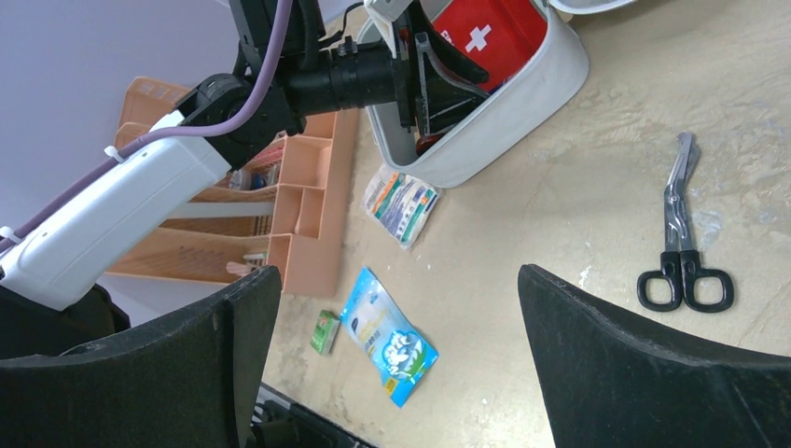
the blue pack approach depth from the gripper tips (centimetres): 10
